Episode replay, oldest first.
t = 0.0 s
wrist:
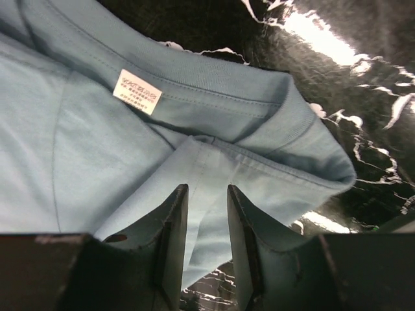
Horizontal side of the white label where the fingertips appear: right
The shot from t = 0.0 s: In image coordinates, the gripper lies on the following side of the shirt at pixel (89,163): right.
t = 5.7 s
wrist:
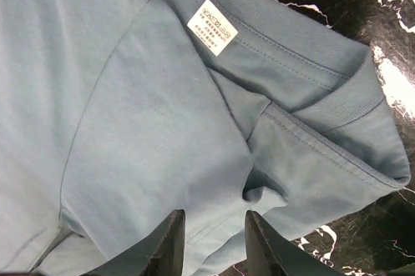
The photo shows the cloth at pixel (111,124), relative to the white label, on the left.
